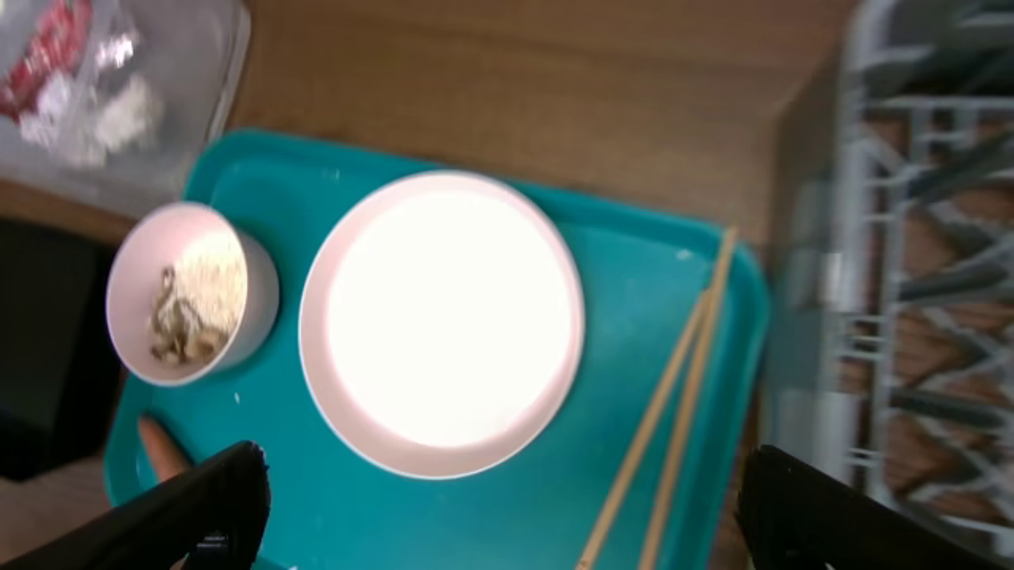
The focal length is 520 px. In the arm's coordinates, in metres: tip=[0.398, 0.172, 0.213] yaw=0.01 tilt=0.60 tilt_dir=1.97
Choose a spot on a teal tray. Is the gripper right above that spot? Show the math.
Teal tray: at (360, 516)
Where the gripper would land: (596, 384)
Gap right in the picture ~ -0.154 m
Gap up in the picture ~ -0.088 m
Picture right, in the arm's axes = (cos(yaw), sin(yaw)) = (cos(0.01), sin(0.01)) = (1.000, 0.010)
Picture up, in the arm's axes = (-sin(yaw), cos(yaw)) = (-0.010, 1.000)
Move = gap right * picture right + gap up * picture up = -0.154 * (1.000, 0.010) + (-0.088) * (-0.010, 1.000) = (-0.153, -0.090) m
New position = tip + move = (0.398, 0.172) + (-0.153, -0.090) = (0.245, 0.082) m
Distance to move = sqrt((-0.153)**2 + (-0.090)**2) = 0.178 m
Lined up (within 0.02 m)? 0.178 >= 0.02, so no
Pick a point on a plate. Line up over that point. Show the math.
Plate: at (441, 307)
Where the gripper would land: (596, 384)
Gap right in the picture ~ -0.100 m
Gap up in the picture ~ 0.047 m
Picture right, in the arm's axes = (cos(yaw), sin(yaw)) = (cos(0.01), sin(0.01)) = (1.000, 0.010)
Picture up, in the arm's axes = (-sin(yaw), cos(yaw)) = (-0.010, 1.000)
Move = gap right * picture right + gap up * picture up = -0.100 * (1.000, 0.010) + 0.047 * (-0.010, 1.000) = (-0.100, 0.046) m
New position = tip + move = (0.398, 0.172) + (-0.100, 0.046) = (0.298, 0.218) m
Distance to move = sqrt((-0.100)**2 + 0.046**2) = 0.110 m
Lined up before the move (within 0.02 m)? 0.110 >= 0.02, so no
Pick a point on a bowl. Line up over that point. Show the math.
Bowl: at (181, 222)
Where the gripper would land: (596, 384)
Gap right in the picture ~ -0.287 m
Gap up in the picture ~ 0.109 m
Picture right, in the arm's axes = (cos(yaw), sin(yaw)) = (cos(0.01), sin(0.01)) = (1.000, 0.010)
Picture up, in the arm's axes = (-sin(yaw), cos(yaw)) = (-0.010, 1.000)
Move = gap right * picture right + gap up * picture up = -0.287 * (1.000, 0.010) + 0.109 * (-0.010, 1.000) = (-0.288, 0.106) m
New position = tip + move = (0.398, 0.172) + (-0.288, 0.106) = (0.110, 0.278) m
Distance to move = sqrt((-0.288)**2 + 0.106**2) = 0.307 m
Lined up before the move (within 0.02 m)? 0.307 >= 0.02, so no
